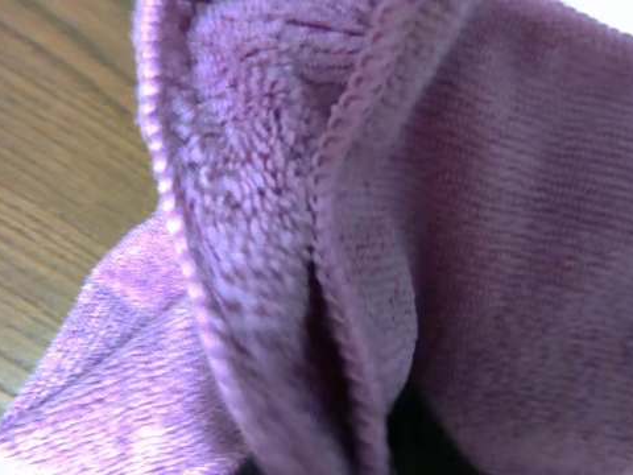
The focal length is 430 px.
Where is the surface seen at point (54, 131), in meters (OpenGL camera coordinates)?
(-0.109, 0.044, -0.188)

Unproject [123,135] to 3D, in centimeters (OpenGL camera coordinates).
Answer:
(-8.2, 4.4, -19.1)

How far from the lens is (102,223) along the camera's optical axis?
0.184 m

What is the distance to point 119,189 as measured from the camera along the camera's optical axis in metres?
0.187

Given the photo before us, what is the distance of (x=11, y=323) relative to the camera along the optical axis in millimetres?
173

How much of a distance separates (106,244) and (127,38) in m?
0.094

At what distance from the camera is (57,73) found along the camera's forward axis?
7.59 inches

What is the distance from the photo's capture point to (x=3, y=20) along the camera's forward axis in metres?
0.194

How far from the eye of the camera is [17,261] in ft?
0.582

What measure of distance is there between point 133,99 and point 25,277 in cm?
8.5

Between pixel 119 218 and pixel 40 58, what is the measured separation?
7.8 centimetres

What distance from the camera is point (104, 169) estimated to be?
0.617 ft

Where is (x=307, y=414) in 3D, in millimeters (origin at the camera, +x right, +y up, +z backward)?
(-1, -30, -71)

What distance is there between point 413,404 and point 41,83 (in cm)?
20.1

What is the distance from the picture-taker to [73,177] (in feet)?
0.609

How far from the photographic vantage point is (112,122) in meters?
0.192

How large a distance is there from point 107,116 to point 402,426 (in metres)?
0.181

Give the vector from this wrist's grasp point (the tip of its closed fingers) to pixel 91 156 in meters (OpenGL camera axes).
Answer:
(-0.102, 0.068, -0.093)

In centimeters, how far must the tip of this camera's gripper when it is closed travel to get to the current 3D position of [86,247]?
13.6

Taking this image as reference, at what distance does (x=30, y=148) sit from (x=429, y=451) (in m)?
0.195
